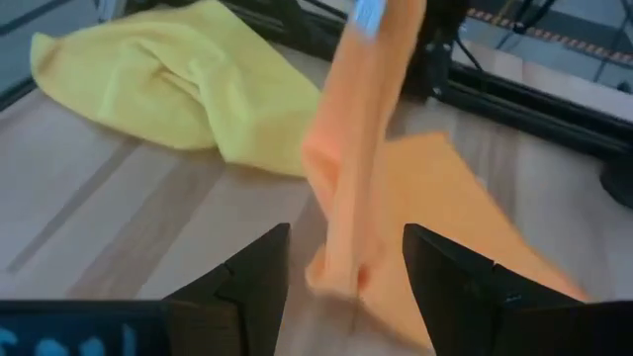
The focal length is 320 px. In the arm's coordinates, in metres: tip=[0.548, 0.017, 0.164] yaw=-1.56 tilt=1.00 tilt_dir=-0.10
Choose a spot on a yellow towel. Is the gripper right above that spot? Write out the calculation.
Yellow towel: at (170, 74)
Where the gripper would land: (292, 334)
Gap right in the picture ≈ -0.155 m
Gap up in the picture ≈ 0.267 m
Picture right, in the arm's axes = (cos(yaw), sin(yaw)) = (cos(-1.56), sin(-1.56)) = (0.011, -1.000)
Picture up, in the arm's axes = (-sin(yaw), cos(yaw)) = (1.000, 0.011)
Move = gap right * picture right + gap up * picture up = -0.155 * (0.011, -1.000) + 0.267 * (1.000, 0.011) = (0.265, 0.158) m
Target = tip + move = (0.548, 0.017) + (0.265, 0.158) = (0.813, 0.175) m
Length of the move = sqrt(0.265^2 + 0.158^2) = 0.309 m
Lined up (within 0.02 m)? 0.309 >= 0.02, so no
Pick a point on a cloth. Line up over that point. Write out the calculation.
Cloth: at (388, 184)
Where the gripper would land: (292, 334)
Gap right in the picture ≈ 0.091 m
Gap up in the picture ≈ 0.142 m
Picture right, in the arm's axes = (cos(yaw), sin(yaw)) = (cos(-1.56), sin(-1.56)) = (0.011, -1.000)
Picture up, in the arm's axes = (-sin(yaw), cos(yaw)) = (1.000, 0.011)
Move = gap right * picture right + gap up * picture up = 0.091 * (0.011, -1.000) + 0.142 * (1.000, 0.011) = (0.143, -0.089) m
Target = tip + move = (0.548, 0.017) + (0.143, -0.089) = (0.691, -0.072) m
Length of the move = sqrt(0.143^2 + (-0.089)^2) = 0.168 m
Already lined up (within 0.02 m)? 0.168 >= 0.02, so no
